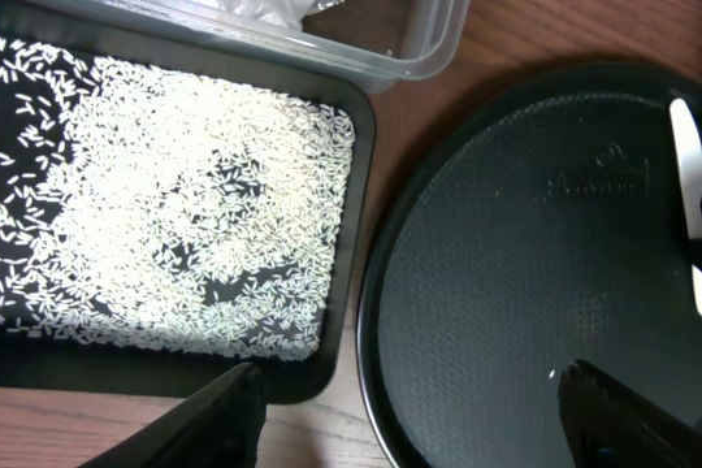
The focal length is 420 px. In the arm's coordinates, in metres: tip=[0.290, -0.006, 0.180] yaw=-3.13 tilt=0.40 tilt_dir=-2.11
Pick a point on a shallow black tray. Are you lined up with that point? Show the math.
Shallow black tray: pixel (37, 363)
Spot straight below the gripper: (351, 254)
Gap right in the picture ≈ -0.177 m
Gap up in the picture ≈ -0.057 m
Picture right, in the arm's axes = (cos(yaw), sin(yaw)) = (cos(-3.13), sin(-3.13)) = (-1.000, -0.012)
Picture up, in the arm's axes = (-sin(yaw), cos(yaw)) = (0.012, -1.000)
Move = gap right × picture right + gap up × picture up = -0.177 × (-1.000, -0.012) + (-0.057) × (0.012, -1.000) = (0.176, 0.059) m
Target = tip + move = (0.290, -0.006) + (0.176, 0.059) = (0.466, 0.053) m
Distance to move = √(0.176² + 0.059²) = 0.186 m
Lined up (within 0.02 m)? 0.186 ≥ 0.02, so no
